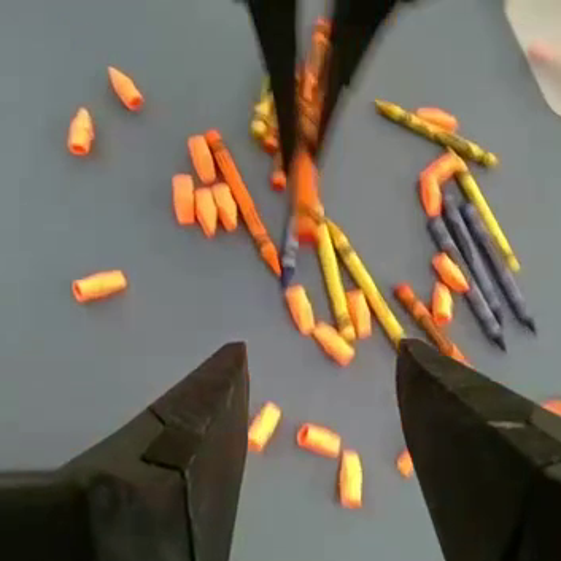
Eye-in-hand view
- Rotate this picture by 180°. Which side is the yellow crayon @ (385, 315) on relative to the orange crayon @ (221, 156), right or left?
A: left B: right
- A: left
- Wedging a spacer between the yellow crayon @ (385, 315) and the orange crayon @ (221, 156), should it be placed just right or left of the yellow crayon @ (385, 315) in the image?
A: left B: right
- A: left
